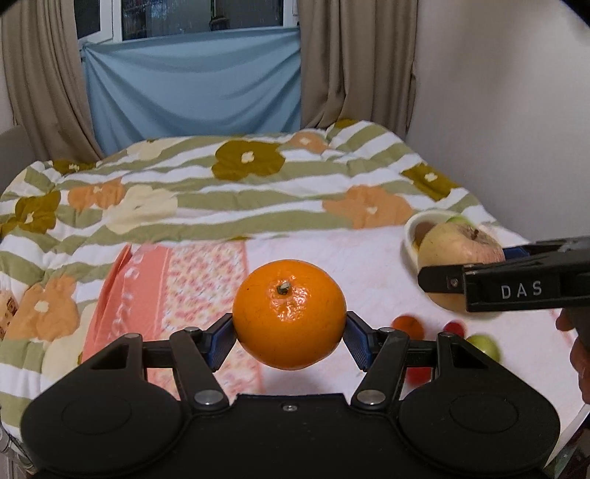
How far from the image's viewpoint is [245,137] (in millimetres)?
1176

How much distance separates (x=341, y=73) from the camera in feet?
3.38

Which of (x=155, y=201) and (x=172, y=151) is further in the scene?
(x=172, y=151)

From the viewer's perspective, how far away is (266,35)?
1.06m

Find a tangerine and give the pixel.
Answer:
(407, 325)

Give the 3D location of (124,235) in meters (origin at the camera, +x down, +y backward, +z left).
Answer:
(-0.059, -0.677, 0.470)

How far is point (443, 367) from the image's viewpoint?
0.222 feet

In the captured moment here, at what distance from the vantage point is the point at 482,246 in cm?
15.5

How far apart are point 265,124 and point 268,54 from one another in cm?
40.3

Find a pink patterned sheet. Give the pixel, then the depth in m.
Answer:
(207, 279), 0.333 m

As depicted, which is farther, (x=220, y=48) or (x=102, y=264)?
(x=220, y=48)

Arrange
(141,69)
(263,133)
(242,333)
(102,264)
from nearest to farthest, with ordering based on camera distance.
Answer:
(242,333), (102,264), (141,69), (263,133)

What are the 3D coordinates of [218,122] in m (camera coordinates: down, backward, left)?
(-0.716, -1.310, 0.384)

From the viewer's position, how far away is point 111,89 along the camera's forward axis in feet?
3.27

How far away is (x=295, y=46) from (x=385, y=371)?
154.0cm

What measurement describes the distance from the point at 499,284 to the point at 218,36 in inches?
59.23

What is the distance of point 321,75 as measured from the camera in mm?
1070

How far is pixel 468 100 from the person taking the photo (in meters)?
0.88

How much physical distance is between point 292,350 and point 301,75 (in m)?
1.36
